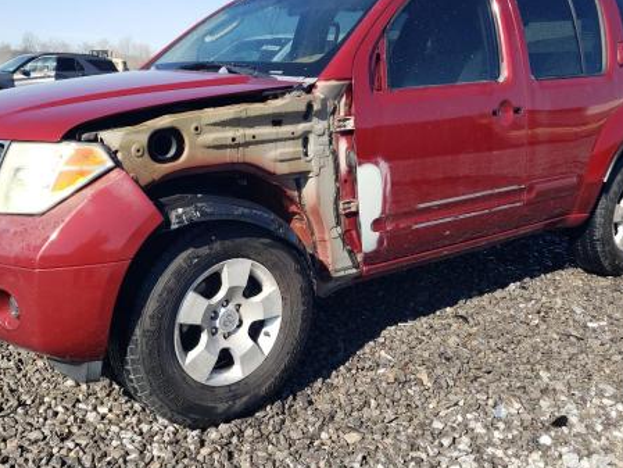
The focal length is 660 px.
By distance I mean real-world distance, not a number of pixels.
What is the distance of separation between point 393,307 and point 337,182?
4.25ft

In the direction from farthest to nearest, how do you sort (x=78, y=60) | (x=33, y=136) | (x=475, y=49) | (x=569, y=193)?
1. (x=78, y=60)
2. (x=569, y=193)
3. (x=475, y=49)
4. (x=33, y=136)

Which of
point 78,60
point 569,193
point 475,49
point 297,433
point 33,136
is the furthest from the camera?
point 78,60

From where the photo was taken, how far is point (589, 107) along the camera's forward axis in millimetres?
4039

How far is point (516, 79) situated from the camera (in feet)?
11.8

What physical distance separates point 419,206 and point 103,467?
1802 millimetres

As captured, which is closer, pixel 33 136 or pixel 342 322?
pixel 33 136

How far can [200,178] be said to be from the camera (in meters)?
2.70

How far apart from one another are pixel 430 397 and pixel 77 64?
597 inches

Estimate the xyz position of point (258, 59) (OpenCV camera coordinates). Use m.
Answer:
(-0.27, -0.89, 3.34)

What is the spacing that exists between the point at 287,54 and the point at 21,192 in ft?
4.86

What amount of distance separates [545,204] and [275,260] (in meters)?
1.99

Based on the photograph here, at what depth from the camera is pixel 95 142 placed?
2298 millimetres

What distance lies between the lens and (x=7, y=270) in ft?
7.39

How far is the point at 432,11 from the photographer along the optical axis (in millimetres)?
3335

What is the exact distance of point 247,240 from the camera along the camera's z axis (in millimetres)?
2638

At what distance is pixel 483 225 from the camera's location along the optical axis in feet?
11.9

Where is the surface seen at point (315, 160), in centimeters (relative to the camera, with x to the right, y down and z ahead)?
(2, -32, 283)

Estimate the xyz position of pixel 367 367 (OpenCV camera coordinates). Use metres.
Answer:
(0.27, 0.64, 3.25)

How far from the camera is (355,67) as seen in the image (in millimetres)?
2926

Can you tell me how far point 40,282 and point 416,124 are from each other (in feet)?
5.94

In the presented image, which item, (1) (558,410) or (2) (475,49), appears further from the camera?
(2) (475,49)

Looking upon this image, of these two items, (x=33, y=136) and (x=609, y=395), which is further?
(x=609, y=395)
